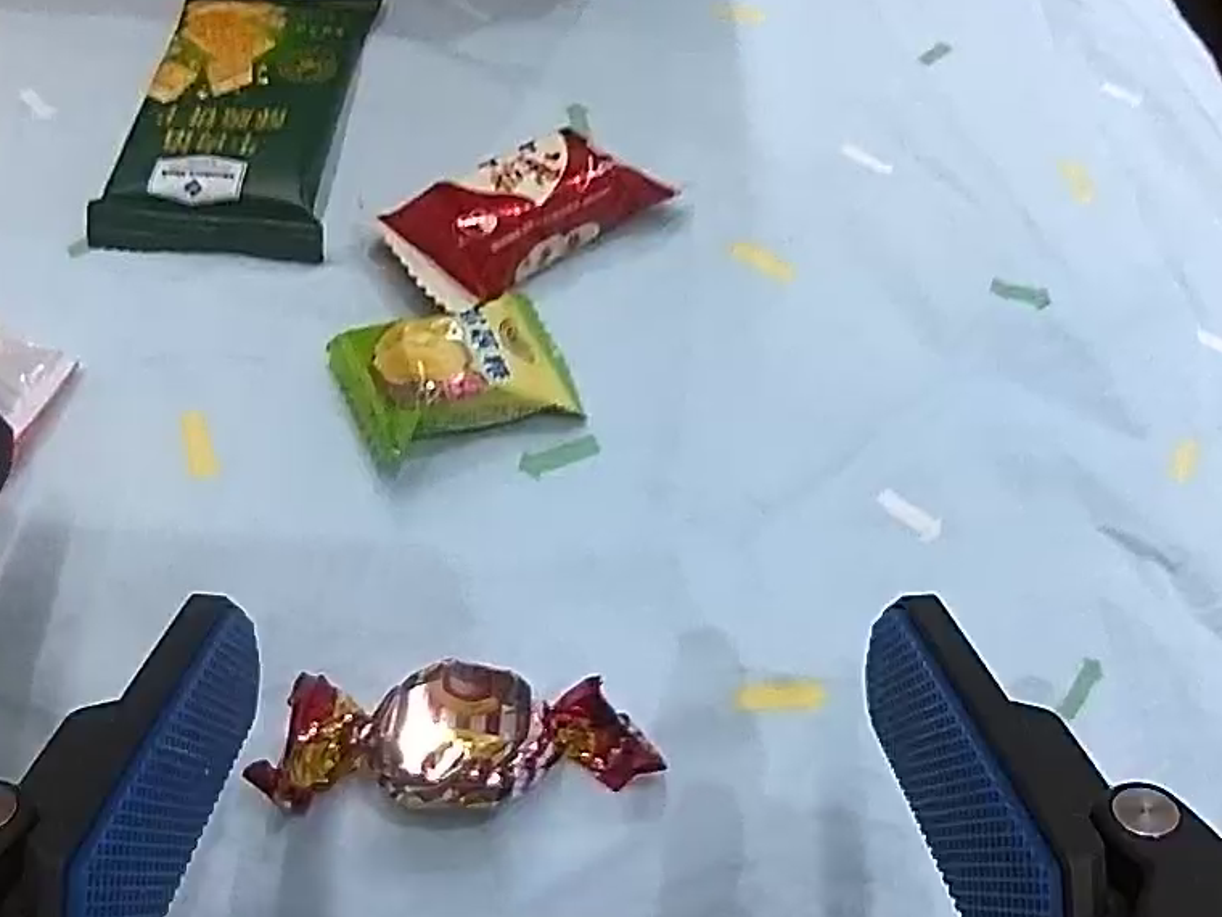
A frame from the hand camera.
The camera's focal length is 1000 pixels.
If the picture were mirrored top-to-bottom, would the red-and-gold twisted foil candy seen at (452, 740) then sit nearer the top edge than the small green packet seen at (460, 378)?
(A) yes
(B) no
A
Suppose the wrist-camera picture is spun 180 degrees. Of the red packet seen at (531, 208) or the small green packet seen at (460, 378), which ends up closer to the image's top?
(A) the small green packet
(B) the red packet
A
